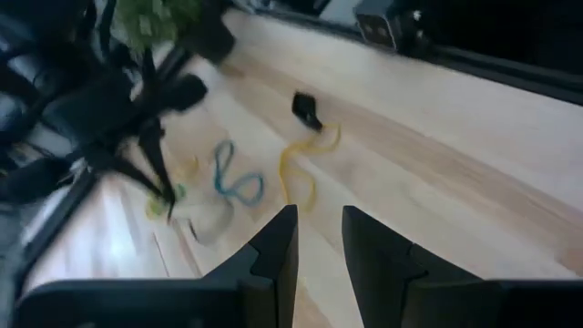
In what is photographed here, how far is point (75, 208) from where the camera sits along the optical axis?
0.621 m

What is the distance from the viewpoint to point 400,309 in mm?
62

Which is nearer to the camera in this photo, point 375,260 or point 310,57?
point 375,260

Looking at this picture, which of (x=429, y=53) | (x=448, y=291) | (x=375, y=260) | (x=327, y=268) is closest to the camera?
(x=448, y=291)

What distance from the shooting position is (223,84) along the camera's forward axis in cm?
47.6

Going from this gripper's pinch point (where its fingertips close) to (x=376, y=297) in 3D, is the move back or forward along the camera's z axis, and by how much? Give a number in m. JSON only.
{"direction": "back", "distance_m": 0.035}

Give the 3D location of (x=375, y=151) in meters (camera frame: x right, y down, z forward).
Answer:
(0.074, -0.014, 0.268)

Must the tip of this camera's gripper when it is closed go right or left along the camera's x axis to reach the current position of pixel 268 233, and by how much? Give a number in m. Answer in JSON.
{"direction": "left", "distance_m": 0.017}

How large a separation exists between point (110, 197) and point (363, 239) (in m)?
0.598

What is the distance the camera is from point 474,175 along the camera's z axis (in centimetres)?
21.3

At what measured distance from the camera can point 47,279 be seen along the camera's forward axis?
569 millimetres

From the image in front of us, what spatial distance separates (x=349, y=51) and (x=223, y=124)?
20.2cm

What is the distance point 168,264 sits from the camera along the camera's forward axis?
376 millimetres

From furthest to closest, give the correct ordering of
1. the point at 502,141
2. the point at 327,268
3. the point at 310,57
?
the point at 310,57, the point at 327,268, the point at 502,141

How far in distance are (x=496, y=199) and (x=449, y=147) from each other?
0.052 m

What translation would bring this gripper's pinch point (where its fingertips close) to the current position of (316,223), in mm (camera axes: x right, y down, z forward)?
(11, 34, 164)

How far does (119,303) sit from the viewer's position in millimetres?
35

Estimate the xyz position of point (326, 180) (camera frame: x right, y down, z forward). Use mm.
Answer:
(31, 14, 286)

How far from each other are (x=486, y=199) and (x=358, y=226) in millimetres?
163

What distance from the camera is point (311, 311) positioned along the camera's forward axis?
24.4cm

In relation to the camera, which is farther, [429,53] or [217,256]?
[217,256]

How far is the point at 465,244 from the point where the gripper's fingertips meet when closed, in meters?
0.143

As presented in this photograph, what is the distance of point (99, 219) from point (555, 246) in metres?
0.638

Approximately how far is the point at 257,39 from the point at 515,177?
0.402 m

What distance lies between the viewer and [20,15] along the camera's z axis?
0.190 m

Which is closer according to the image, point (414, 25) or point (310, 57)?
point (414, 25)

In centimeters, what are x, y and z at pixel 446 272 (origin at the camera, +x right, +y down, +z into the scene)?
(3.1, 2.2, 6.0)
